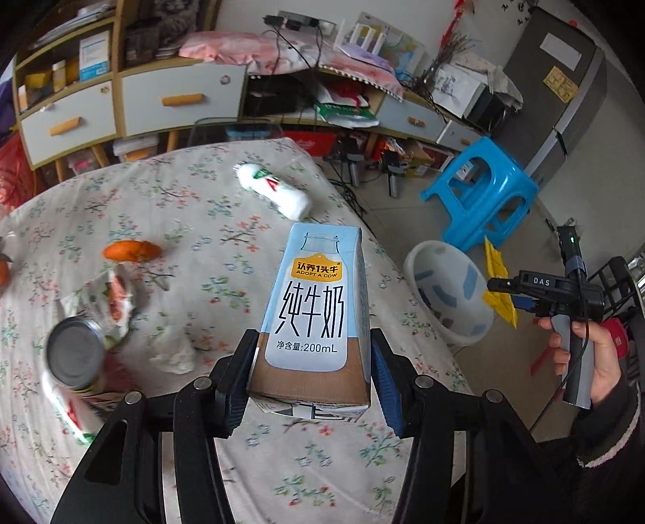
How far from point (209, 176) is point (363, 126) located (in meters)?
0.712

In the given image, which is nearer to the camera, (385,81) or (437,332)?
(437,332)

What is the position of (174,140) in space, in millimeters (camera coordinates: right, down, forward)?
(-442, -411, 604)

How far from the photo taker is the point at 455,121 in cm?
91.5

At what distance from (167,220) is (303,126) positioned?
28.43 inches

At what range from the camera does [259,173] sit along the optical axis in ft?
0.886

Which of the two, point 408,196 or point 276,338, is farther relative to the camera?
point 408,196

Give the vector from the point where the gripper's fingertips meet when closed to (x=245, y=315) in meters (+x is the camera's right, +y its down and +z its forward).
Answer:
(-0.061, 0.005, 0.079)

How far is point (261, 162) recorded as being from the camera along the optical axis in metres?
0.333

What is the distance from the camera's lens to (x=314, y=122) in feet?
2.420

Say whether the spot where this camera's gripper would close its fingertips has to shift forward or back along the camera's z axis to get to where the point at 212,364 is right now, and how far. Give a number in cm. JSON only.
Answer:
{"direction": "forward", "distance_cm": 4.7}

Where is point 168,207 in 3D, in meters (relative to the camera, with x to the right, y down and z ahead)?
(-0.172, -0.074, 0.246)

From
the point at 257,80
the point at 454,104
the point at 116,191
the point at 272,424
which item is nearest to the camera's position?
the point at 272,424

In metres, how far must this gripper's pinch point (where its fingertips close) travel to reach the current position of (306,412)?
0.048

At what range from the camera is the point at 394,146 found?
3.109 feet

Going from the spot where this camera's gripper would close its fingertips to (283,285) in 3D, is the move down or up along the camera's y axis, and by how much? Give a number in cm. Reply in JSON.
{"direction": "up", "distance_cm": 2.8}

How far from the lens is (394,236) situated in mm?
815

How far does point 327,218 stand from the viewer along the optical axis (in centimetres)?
30.6

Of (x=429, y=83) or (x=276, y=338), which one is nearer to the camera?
(x=276, y=338)

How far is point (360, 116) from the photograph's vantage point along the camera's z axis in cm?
75.9

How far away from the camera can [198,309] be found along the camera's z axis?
0.652ft

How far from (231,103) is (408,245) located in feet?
2.401

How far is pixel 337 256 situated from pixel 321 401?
0.075 meters

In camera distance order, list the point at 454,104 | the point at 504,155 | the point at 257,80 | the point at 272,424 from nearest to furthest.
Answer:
the point at 272,424
the point at 257,80
the point at 504,155
the point at 454,104

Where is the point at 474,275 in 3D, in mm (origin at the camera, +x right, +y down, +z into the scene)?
(282, 8, 371)

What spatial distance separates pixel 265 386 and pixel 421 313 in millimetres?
231

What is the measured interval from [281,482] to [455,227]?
983 millimetres
